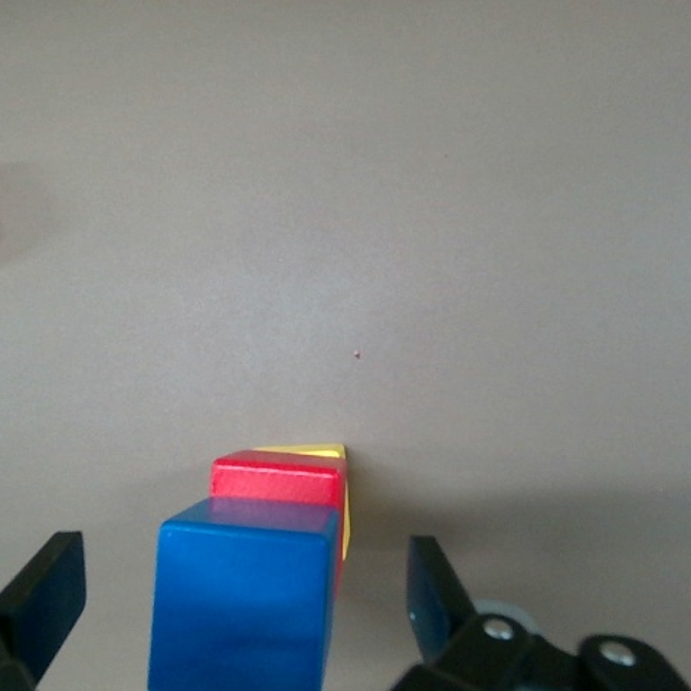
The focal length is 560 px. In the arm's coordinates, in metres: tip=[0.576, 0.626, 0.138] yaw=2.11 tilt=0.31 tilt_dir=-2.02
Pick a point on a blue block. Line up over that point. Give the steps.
Blue block: at (245, 582)
Where the gripper would land: (252, 550)
Error right in the picture ≈ 0.001 m
Error up in the picture ≈ -0.006 m
Picture right, in the arm's axes = (cos(yaw), sin(yaw)) = (cos(2.11), sin(2.11)) = (-0.513, 0.858)
Picture up, in the arm's axes = (-sin(yaw), cos(yaw)) = (-0.858, -0.513)
Move = error right × picture right + error up × picture up = 0.001 × (-0.513, 0.858) + (-0.006) × (-0.858, -0.513) = (0.005, 0.004) m
Target = tip + move = (0.576, 0.626) + (0.005, 0.004) = (0.581, 0.630) m
Distance to move = √(0.005² + 0.004²) = 0.006 m
Already lined up (within 0.02 m)? 0.006 < 0.02, so yes
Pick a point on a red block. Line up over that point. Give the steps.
Red block: at (271, 475)
Where the gripper would land: (252, 550)
Error right in the picture ≈ -0.002 m
Error up in the picture ≈ 0.018 m
Picture right, in the arm's axes = (cos(yaw), sin(yaw)) = (cos(2.11), sin(2.11)) = (-0.513, 0.858)
Picture up, in the arm's axes = (-sin(yaw), cos(yaw)) = (-0.858, -0.513)
Move = error right × picture right + error up × picture up = -0.002 × (-0.513, 0.858) + 0.018 × (-0.858, -0.513) = (-0.014, -0.011) m
Target = tip + move = (0.576, 0.626) + (-0.014, -0.011) = (0.562, 0.615) m
Distance to move = √((-0.014)² + (-0.011)²) = 0.018 m
Already lined up (within 0.02 m)? 0.018 < 0.02, so yes
